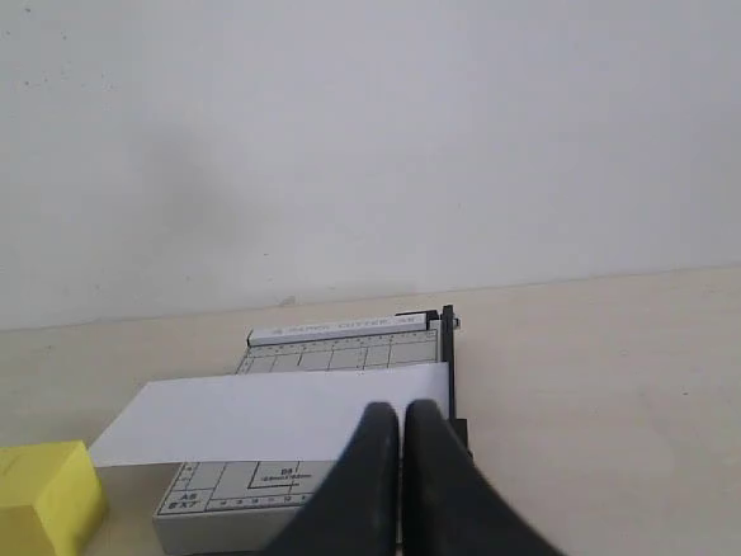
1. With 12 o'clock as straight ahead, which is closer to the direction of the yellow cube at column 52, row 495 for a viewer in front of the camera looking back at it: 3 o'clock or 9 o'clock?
3 o'clock
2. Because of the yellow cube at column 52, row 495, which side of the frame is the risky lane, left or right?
left
